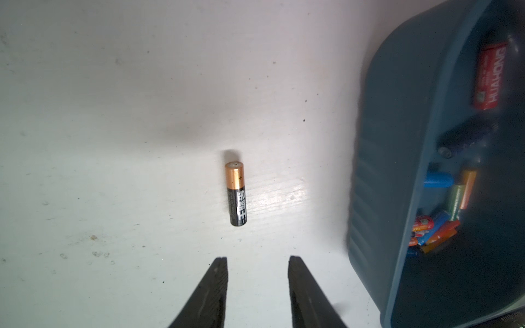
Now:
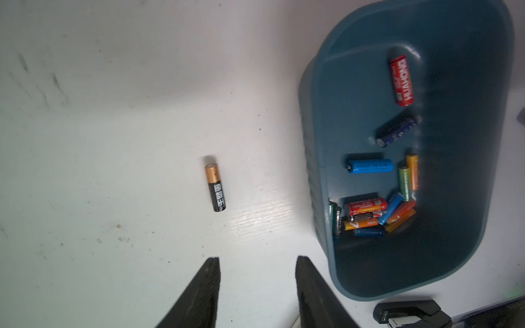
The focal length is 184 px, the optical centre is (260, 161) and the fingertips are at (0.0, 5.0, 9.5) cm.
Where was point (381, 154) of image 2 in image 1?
[437, 165]
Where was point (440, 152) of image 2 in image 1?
[504, 170]
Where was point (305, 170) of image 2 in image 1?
[350, 178]
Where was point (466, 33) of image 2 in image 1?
out of view
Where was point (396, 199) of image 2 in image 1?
[441, 218]
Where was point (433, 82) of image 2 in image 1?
[517, 85]
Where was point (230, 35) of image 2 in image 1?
out of view
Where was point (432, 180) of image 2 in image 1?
[487, 200]
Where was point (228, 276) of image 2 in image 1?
[237, 297]
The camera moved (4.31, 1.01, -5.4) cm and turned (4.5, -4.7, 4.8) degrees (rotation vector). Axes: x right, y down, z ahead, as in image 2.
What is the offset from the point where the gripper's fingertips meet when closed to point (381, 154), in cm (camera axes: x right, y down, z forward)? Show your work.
Same point in image 1: (437, 165)
Lens distortion: small
Corrected for the turn = (437, 165) rotated by (-4.5, 4.7, -4.8) degrees = (469, 164)
Disparity in x = 469 − 381 = 88 px
Pixels from centre = 469 − 260 = 209 px
Depth = (focal length × move right − pixels from centre × move ahead) / disparity = (184 × 4.31 − 209 × (-5.4)) / 88 = (793.04 − (-1128.6)) / 88 = 1921.64 / 88 = 21.8 cm
Right of the camera = (x − centre x) × depth / focal length = (381 − 260) × 21.8 / 184 = 14.3 cm
Down from the camera = (y − centre y) × depth / focal length = (154 − 161) × 21.8 / 184 = -0.8 cm
Offset = (right, down, depth) − fingertips = (14.3, -0.8, 21.8) − (0.0, 5.0, 9.5) = (14.3, -5.8, 12.3) cm
Between the fingers? no
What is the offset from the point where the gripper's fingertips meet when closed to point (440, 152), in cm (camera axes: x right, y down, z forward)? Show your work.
Same point in image 1: (504, 170)
Lens distortion: small
Corrected for the turn = (504, 170) rotated by (-4.5, 4.7, -4.8) degrees = (552, 163)
Disparity in x = 552 − 440 = 112 px
Pixels from centre = 552 − 260 = 292 px
Depth = (focal length × move right − pixels from centre × move ahead) / disparity = (184 × 4.31 − 292 × (-5.4)) / 112 = (793.04 − (-1576.8)) / 112 = 2369.84 / 112 = 21.2 cm
Right of the camera = (x − centre x) × depth / focal length = (440 − 260) × 21.2 / 184 = 20.7 cm
Down from the camera = (y − centre y) × depth / focal length = (152 − 161) × 21.2 / 184 = -1.0 cm
Offset = (right, down, depth) − fingertips = (20.7, -1.0, 21.2) − (0.0, 5.0, 9.5) = (20.7, -6.0, 11.7) cm
Between the fingers? no
